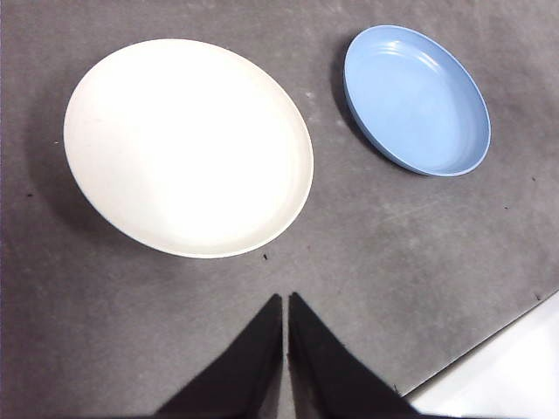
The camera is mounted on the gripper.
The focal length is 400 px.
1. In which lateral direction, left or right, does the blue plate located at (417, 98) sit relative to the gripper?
Right for the blue plate located at (417, 98).
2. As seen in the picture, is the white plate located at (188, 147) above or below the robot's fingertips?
In the picture, the white plate located at (188, 147) is above the robot's fingertips.
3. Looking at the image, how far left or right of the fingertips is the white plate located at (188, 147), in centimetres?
My estimate is 8.7 centimetres left.
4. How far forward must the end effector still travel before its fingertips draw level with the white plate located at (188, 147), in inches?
Still 9.5 inches.
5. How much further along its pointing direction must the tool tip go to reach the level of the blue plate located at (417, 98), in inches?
Looks like 15.6 inches.
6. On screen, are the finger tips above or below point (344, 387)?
In the photo, the finger tips are above point (344, 387).
